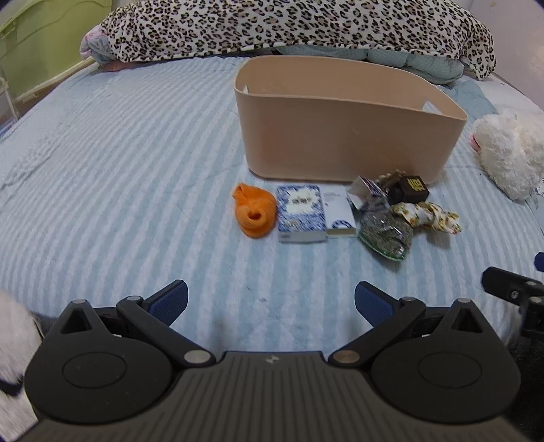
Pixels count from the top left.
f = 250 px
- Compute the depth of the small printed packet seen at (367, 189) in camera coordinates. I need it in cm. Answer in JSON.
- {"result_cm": 23.8}
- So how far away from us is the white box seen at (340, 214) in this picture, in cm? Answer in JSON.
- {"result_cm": 25.3}
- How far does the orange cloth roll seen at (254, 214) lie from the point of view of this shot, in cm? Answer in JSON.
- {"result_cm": 24.0}
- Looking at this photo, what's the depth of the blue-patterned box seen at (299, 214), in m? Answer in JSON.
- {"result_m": 0.246}
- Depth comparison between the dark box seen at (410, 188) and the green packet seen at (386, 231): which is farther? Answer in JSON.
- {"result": "dark box"}
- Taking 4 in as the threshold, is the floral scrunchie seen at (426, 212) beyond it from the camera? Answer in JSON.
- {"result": true}
